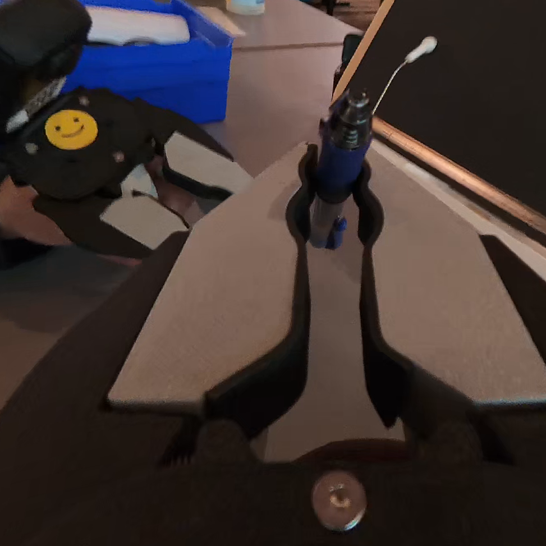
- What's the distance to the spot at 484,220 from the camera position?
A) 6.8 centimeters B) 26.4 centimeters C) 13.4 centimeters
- B) 26.4 centimeters
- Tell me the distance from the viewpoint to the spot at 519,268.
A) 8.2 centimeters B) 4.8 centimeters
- A) 8.2 centimeters
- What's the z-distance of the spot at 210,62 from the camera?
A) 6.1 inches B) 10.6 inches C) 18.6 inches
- C) 18.6 inches
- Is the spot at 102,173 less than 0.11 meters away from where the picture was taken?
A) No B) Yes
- A) No
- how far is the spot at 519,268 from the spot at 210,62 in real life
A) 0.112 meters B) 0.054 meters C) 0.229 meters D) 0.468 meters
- D) 0.468 meters
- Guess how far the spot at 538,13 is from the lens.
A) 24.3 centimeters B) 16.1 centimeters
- A) 24.3 centimeters
